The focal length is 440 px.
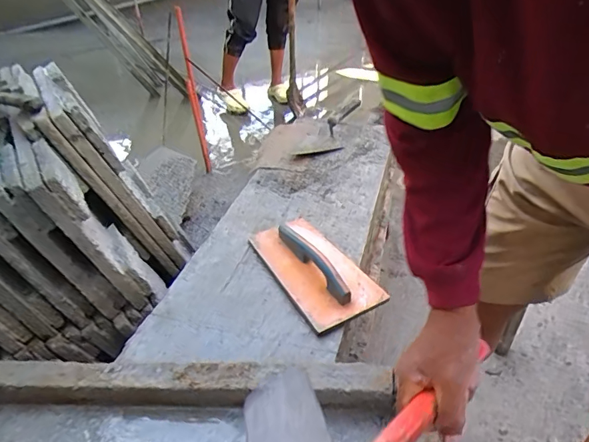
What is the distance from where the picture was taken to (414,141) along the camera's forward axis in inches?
17.75

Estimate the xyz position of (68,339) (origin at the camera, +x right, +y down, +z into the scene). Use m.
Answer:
(-0.451, 0.237, 0.909)

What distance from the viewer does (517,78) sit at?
0.962 feet

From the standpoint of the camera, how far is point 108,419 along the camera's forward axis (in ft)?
2.081

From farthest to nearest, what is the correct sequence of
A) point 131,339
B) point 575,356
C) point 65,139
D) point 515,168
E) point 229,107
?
point 229,107, point 575,356, point 65,139, point 131,339, point 515,168

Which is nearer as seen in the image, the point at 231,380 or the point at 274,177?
the point at 231,380

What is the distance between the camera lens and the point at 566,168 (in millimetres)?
350

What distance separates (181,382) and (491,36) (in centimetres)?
56.6

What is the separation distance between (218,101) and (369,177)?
5.491ft

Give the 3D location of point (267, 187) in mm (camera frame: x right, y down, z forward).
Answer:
(-69, -88, 1152)

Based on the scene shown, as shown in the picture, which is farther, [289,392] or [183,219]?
[183,219]

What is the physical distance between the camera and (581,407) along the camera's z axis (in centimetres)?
106.4

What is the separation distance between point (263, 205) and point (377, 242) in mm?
342

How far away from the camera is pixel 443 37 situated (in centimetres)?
34.7

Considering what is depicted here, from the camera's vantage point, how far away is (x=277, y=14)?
95.94 inches

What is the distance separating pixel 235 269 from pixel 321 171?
1.424 ft

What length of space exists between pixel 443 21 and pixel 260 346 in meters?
0.580

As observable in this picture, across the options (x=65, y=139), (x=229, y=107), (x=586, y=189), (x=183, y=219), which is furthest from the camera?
(x=229, y=107)

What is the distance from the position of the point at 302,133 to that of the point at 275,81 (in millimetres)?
1549

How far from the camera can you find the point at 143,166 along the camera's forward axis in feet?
5.803

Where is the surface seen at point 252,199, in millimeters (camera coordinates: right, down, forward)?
(-104, -53, 1109)

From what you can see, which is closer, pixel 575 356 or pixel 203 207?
pixel 575 356

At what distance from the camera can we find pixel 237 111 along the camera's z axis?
106.66 inches
